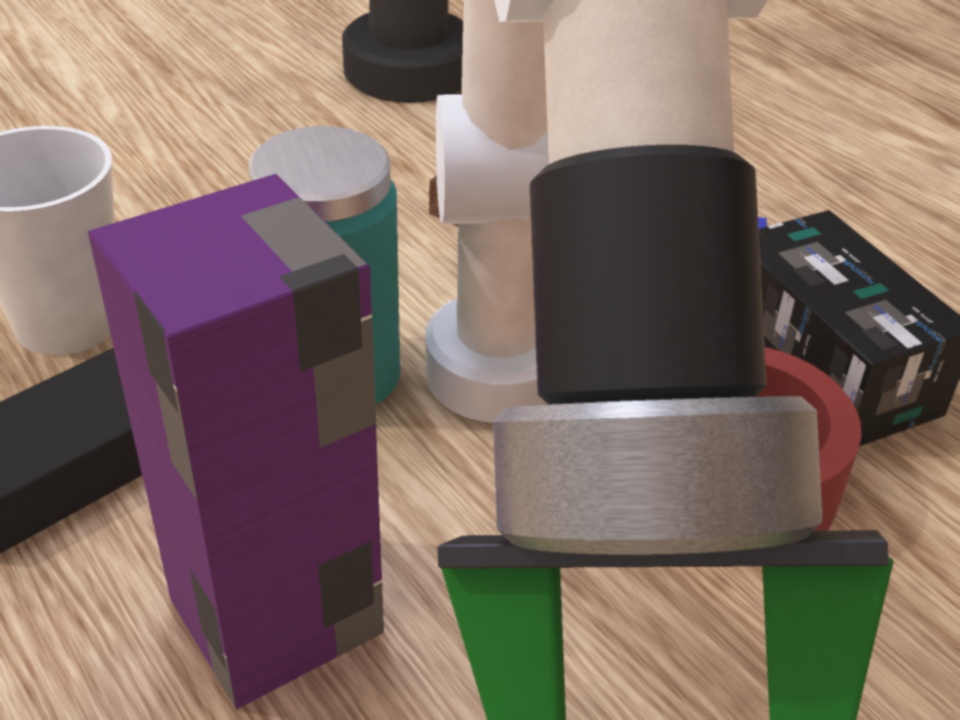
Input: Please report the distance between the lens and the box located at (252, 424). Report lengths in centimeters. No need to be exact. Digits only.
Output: 40
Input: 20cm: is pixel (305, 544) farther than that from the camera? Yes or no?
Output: yes
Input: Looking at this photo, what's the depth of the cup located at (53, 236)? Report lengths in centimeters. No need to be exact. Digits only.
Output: 60
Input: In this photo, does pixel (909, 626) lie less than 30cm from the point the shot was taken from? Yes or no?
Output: no
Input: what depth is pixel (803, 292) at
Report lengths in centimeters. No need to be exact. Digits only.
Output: 62
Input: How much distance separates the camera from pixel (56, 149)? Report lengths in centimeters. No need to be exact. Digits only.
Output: 65
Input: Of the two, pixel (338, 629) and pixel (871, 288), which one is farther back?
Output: pixel (871, 288)
